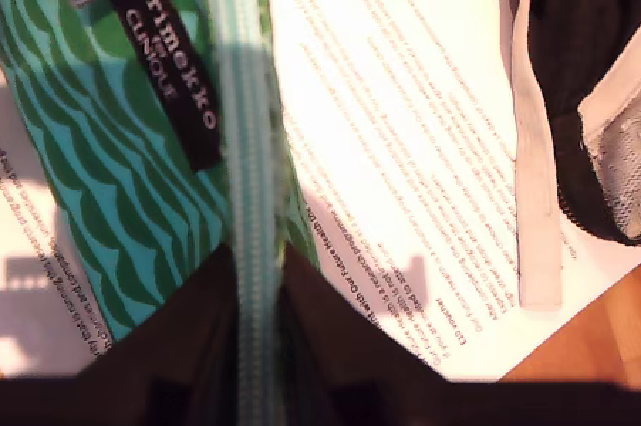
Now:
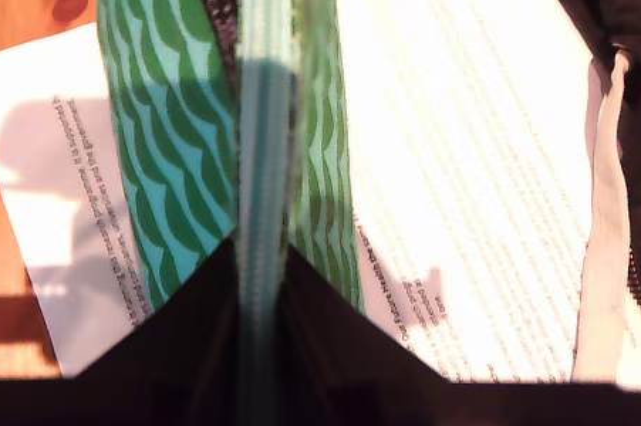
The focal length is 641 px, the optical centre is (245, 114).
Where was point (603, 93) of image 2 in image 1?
[513, 7]
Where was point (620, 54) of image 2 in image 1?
out of view
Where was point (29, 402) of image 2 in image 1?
on the gripper
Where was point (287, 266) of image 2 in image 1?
on the gripper
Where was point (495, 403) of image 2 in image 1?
on the gripper
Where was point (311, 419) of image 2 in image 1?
on the gripper
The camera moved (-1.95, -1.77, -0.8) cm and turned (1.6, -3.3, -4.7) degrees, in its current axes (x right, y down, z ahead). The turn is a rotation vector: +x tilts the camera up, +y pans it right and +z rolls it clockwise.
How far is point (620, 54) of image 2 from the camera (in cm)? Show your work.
Same point in image 1: out of view, so can't triangulate
Depth ≈ 25.8 cm
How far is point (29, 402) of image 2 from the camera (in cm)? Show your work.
Same point in image 1: it moves with the camera, so can't triangulate
Depth ≈ 5.5 cm
